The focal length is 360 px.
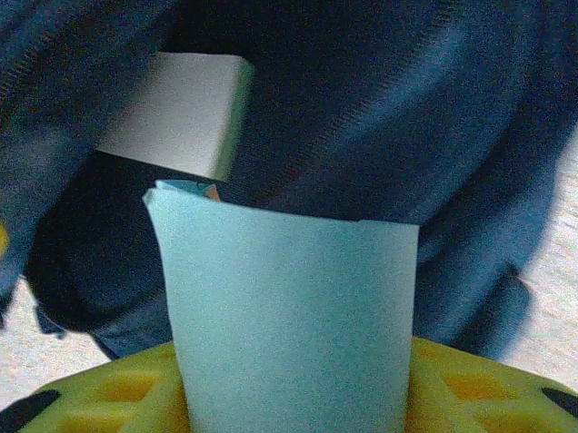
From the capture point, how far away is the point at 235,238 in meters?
0.055

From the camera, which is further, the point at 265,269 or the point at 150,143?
the point at 150,143

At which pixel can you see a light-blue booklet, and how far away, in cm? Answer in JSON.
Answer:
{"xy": [285, 308], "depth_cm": 5.5}

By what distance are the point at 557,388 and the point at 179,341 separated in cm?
6.9

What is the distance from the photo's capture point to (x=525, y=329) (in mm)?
171

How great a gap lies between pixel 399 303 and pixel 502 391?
25mm

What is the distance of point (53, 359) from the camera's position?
13.42 inches

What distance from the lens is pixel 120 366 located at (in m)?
0.072

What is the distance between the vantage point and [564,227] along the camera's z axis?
164mm

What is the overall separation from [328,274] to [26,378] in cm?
44.0

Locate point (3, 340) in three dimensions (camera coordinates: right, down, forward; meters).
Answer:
(-0.309, 0.135, 0.381)

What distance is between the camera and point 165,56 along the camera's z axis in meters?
0.159

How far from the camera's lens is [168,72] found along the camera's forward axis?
159 millimetres

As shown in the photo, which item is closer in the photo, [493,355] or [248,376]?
[248,376]

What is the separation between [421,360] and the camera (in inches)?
2.85

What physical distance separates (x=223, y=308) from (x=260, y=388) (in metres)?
0.014

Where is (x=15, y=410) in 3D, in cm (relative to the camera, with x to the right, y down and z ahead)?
(-4.5, 3.2, 5.8)

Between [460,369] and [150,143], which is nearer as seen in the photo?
[460,369]
